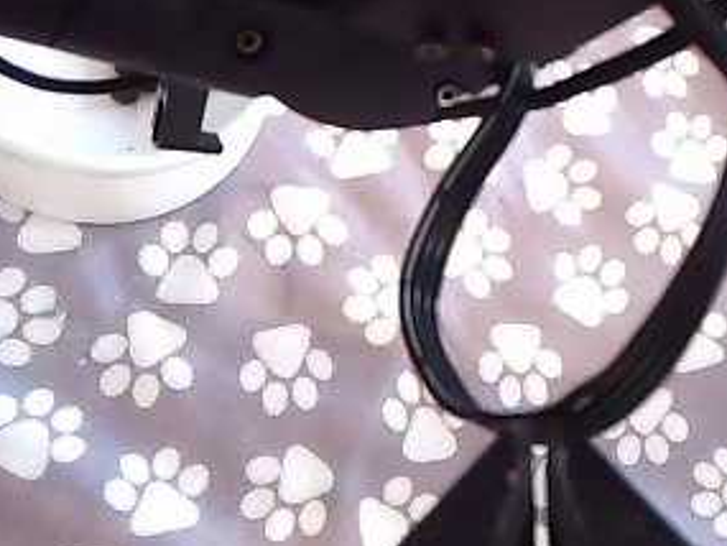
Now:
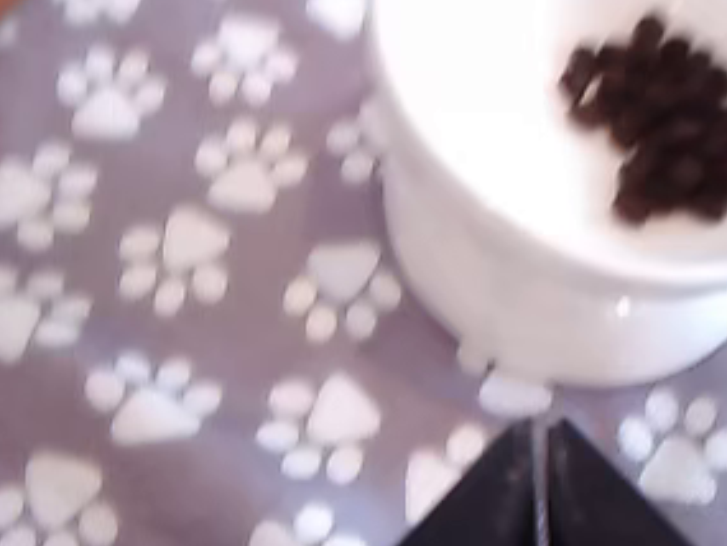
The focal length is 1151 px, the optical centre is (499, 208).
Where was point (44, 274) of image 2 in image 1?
out of view
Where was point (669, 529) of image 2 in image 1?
on the gripper
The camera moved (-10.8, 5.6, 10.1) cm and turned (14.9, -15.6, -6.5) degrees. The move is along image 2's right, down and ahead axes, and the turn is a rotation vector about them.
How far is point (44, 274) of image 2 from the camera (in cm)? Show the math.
Match in image 1: out of view, so can't triangulate
Estimated depth ≈ 31.7 cm
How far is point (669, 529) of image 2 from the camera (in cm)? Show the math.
Match in image 1: it moves with the camera, so can't triangulate
Estimated depth ≈ 10.3 cm
